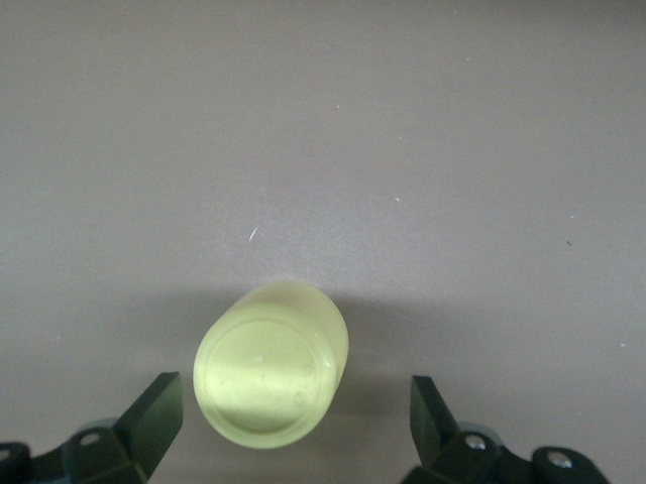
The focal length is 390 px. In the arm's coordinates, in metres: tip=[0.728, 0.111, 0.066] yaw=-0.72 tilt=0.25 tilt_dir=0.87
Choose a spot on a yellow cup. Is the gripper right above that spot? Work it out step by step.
Yellow cup: pixel (270, 360)
Going straight down, the gripper lands at: (299, 385)
Offset right in the picture: about -0.010 m
Offset up in the picture: about 0.013 m
Picture right, in the arm's axes = (cos(yaw), sin(yaw)) = (cos(-0.72), sin(-0.72)) = (0.752, -0.659)
Picture up, in the arm's axes = (-sin(yaw), cos(yaw)) = (0.659, 0.752)
Move = offset right * picture right + offset up * picture up = -0.010 * (0.752, -0.659) + 0.013 * (0.659, 0.752) = (0.001, 0.016) m
Goal = tip + move = (0.728, 0.111) + (0.001, 0.016) = (0.729, 0.127) m
Length of the move = sqrt(0.001^2 + 0.016^2) = 0.016 m
Lined up (within 0.02 m)? 0.016 < 0.02, so yes
